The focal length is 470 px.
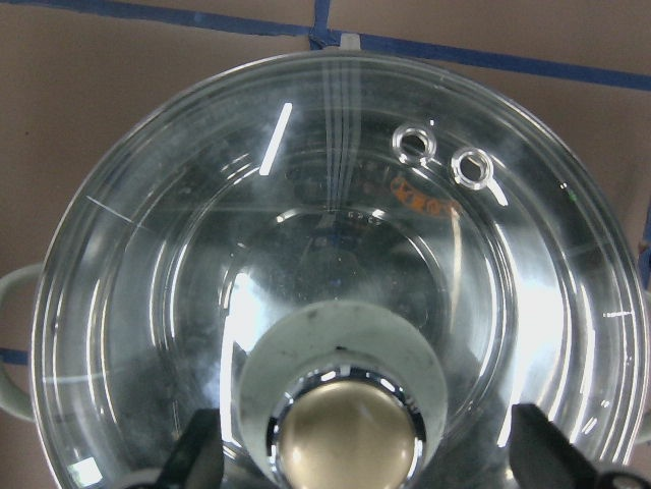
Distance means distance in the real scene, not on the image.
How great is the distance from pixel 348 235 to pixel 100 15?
21.5cm

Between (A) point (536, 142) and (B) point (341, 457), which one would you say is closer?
(B) point (341, 457)

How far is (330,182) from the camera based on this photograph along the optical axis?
26.0 centimetres

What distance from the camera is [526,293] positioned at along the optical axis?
0.23m

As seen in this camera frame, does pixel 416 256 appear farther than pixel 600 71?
No

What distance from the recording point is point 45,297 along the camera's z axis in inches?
7.26

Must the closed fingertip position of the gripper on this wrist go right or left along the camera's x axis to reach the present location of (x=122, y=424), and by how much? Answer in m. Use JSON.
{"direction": "left", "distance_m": 0.101}

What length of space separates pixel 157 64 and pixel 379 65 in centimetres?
18.8

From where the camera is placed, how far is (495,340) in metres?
0.27

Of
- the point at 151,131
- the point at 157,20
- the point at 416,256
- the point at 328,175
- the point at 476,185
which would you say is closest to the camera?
the point at 151,131

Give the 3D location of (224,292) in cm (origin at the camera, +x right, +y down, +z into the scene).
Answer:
(-6.0, 2.8, 27.5)

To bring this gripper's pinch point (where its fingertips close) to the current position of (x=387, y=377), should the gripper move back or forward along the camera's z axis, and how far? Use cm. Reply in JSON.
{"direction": "back", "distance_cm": 2.6}

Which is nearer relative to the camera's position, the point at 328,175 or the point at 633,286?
the point at 633,286

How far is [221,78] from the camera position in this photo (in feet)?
0.59

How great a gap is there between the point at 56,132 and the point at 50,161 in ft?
0.06

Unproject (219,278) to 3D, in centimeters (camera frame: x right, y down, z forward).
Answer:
(-6.2, 2.0, 27.2)

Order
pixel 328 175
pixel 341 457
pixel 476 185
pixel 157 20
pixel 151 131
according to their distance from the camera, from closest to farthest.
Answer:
pixel 341 457 → pixel 151 131 → pixel 476 185 → pixel 328 175 → pixel 157 20

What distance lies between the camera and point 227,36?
305 millimetres

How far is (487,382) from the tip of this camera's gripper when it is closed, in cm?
13.4

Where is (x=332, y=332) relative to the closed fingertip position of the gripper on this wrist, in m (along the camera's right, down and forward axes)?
(-0.010, -0.030, -0.009)

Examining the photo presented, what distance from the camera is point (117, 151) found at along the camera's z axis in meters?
0.18

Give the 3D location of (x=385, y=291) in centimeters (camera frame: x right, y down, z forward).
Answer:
(3.4, 2.8, 28.2)

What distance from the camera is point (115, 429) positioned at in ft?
0.66

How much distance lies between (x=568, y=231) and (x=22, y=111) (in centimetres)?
33.0

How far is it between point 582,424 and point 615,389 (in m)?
0.02

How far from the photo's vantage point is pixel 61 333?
7.37 inches

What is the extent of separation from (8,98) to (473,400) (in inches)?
13.69
